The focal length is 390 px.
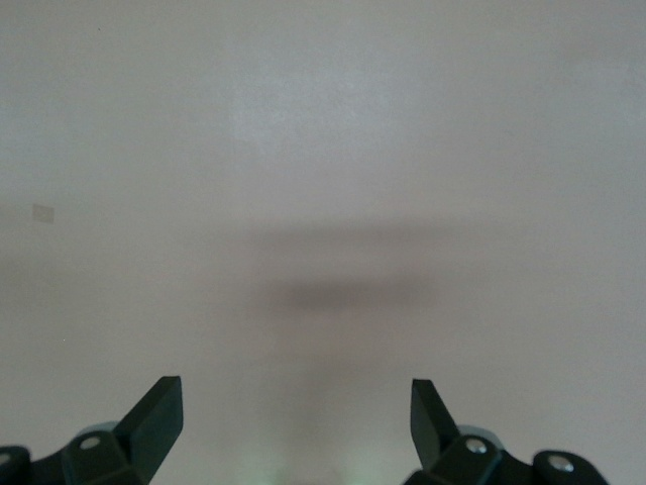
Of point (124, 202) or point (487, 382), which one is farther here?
point (487, 382)

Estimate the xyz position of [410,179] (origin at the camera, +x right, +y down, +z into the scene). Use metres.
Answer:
(0.117, -0.089, 0.539)

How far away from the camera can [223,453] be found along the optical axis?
2.075ft

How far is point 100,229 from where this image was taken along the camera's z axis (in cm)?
55.6

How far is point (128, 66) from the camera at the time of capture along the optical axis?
50.9cm

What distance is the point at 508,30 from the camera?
0.498m

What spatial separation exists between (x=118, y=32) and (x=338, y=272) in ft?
1.413

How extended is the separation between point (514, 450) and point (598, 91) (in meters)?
0.552

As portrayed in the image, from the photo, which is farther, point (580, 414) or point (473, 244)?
point (580, 414)

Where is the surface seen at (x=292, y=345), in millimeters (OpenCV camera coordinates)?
(-51, 153, 591)

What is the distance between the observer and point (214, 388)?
0.607m

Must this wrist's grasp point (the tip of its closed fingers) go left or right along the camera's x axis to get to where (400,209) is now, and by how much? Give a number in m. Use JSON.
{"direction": "right", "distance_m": 0.115}

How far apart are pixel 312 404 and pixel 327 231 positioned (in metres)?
0.277

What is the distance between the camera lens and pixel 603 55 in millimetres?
504

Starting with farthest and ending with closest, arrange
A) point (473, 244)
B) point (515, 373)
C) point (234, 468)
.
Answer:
point (234, 468) → point (515, 373) → point (473, 244)

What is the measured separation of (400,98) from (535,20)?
19.5 centimetres

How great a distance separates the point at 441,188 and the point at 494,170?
7.5 cm

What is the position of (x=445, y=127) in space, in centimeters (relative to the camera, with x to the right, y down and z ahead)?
(16.2, -15.6, 52.4)

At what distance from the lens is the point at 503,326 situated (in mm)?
583

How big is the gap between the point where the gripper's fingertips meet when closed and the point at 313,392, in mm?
476

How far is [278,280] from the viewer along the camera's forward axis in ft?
1.870

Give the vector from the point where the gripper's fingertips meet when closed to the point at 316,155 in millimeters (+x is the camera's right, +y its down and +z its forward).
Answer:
(-2, -181, 369)

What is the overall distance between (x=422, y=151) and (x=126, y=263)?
450 millimetres

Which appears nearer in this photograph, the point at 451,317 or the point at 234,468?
the point at 451,317

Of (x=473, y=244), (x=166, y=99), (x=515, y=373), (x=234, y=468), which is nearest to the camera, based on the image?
(x=166, y=99)

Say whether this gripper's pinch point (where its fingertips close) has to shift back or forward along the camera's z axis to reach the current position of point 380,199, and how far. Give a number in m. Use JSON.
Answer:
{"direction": "forward", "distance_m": 0.381}

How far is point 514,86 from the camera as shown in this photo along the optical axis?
1.681 ft
